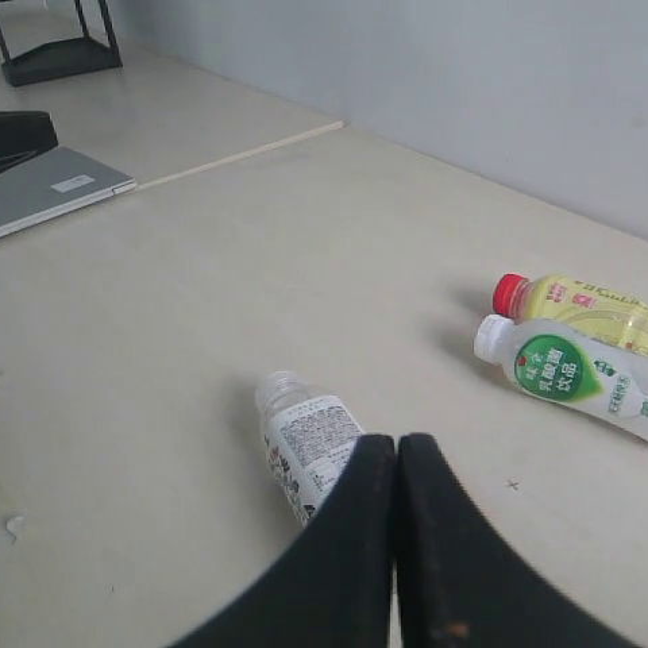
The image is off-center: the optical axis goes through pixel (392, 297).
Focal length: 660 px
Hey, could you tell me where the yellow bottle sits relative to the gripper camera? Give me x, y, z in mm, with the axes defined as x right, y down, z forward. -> (186, 17, 557)
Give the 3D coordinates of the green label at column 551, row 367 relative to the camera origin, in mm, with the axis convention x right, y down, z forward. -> (125, 55, 521)
